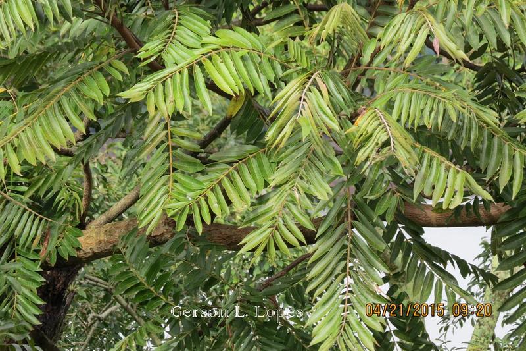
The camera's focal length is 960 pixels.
Is the surface at (58, 102) further away from the camera than the twig at pixel (136, 190)?
A) Yes B) No
B)
What's the z-distance of the surface at (233, 183) from the camera?
A) 128 cm B) 263 cm C) 543 cm
B)
camera to the surface at (151, 266) distance pls
A) 844 cm B) 502 cm C) 299 cm D) 1419 cm
C)
From this vantage point, how far off is the surface at (158, 168)?
A) 271 cm B) 153 cm C) 481 cm
A)
